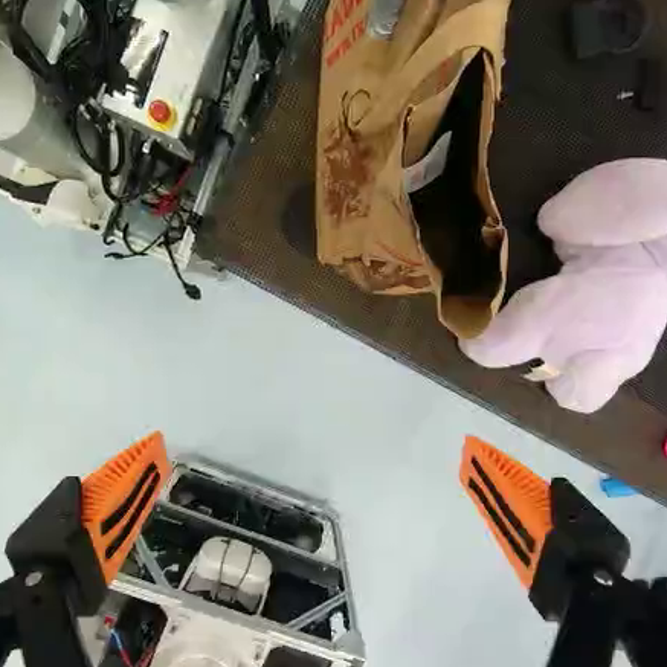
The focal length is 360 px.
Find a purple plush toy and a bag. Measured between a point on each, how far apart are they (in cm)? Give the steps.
Purple plush toy: pixel (647, 232), depth ≈ 34.2 cm
Bag: pixel (425, 107), depth ≈ 17.2 cm
Offset in the image plane ≈ 26.7 cm
Depth offset = 34.2 - 17.2 = 17.0 cm
Total distance = sqrt(offset in the image plane^2 + depth offset^2) = sqrt(26.7^2 + 17.0^2) = 31.7 cm
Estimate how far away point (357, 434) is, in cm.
121.5
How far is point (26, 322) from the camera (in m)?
1.106
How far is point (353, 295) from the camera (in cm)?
50.5
